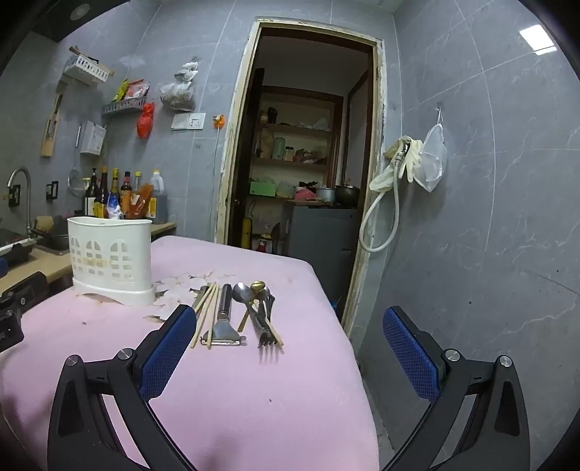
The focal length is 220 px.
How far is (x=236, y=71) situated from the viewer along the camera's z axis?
0.854 meters

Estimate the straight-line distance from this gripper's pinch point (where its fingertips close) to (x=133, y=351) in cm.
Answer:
9.0

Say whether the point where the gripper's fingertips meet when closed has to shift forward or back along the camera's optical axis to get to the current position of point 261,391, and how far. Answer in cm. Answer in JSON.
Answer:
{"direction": "forward", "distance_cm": 5.6}

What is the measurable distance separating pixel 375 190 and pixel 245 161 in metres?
1.268

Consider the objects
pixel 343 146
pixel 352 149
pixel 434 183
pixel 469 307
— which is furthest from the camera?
pixel 343 146

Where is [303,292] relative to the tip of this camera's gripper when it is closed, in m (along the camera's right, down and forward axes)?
(0.029, 0.063, 0.303)

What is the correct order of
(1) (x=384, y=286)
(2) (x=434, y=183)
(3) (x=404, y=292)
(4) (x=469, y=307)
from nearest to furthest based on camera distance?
(4) (x=469, y=307), (2) (x=434, y=183), (3) (x=404, y=292), (1) (x=384, y=286)

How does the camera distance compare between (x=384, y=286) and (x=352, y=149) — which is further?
(x=352, y=149)

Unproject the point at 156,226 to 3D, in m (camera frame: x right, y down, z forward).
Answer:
(-0.574, -0.067, 0.858)

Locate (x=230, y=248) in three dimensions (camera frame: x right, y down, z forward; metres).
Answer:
(-0.169, 0.020, 0.642)

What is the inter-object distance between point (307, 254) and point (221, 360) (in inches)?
48.72

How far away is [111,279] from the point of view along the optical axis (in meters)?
0.263

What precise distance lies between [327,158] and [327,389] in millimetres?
2282

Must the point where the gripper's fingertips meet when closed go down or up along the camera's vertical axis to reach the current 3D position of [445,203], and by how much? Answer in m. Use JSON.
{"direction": "up", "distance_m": 0.173}

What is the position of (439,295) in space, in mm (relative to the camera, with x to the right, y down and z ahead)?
(522, 186, 624)

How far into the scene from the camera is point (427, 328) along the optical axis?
2.117 feet

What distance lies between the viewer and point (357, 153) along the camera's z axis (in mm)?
1652

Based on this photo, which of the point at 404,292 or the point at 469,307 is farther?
the point at 404,292

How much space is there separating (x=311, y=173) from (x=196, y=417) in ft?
7.659

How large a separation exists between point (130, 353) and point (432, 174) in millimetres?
856

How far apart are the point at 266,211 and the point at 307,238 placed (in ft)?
3.201

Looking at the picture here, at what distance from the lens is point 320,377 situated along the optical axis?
213mm

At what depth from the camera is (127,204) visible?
0.890 metres

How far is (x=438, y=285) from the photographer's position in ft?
2.092

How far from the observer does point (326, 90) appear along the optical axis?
196.3cm

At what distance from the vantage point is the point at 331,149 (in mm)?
2134
